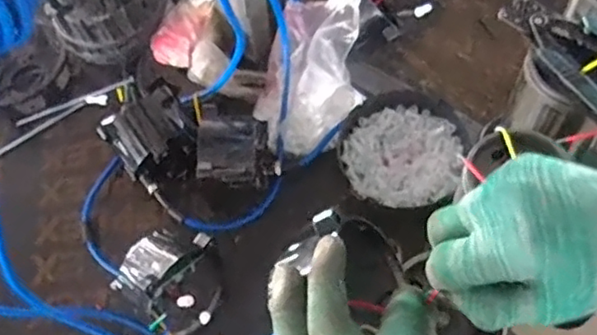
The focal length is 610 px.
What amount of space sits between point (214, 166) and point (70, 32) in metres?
0.224

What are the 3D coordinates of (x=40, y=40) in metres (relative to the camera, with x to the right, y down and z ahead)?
(-0.334, -0.165, 0.803)

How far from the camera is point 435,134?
68.9 centimetres

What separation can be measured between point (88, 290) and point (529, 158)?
1.578 feet

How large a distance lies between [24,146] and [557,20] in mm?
608

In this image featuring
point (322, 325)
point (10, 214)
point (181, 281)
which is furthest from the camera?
point (10, 214)

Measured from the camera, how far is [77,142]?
0.737 meters

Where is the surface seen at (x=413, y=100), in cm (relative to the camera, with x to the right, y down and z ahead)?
(13.2, -7.6, 69.8)

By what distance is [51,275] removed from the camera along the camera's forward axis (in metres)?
0.657

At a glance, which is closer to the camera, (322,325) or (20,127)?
(322,325)

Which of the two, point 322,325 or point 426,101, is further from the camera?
point 426,101

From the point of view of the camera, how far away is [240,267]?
2.153 ft

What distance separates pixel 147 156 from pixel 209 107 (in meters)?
0.084

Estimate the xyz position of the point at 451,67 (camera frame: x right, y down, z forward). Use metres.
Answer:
(0.195, -0.127, 0.773)

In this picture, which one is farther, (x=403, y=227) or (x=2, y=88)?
(x=2, y=88)

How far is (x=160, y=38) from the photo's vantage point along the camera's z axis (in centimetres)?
74.2

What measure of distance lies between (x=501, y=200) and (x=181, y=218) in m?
0.405

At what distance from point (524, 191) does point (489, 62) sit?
0.473 meters

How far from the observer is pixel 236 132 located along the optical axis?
654 mm

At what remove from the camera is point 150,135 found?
25.74 inches

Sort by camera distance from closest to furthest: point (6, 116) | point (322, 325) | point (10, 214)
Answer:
point (322, 325), point (10, 214), point (6, 116)

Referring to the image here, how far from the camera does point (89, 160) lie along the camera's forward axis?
72.2 cm

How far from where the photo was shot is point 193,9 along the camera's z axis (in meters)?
0.740
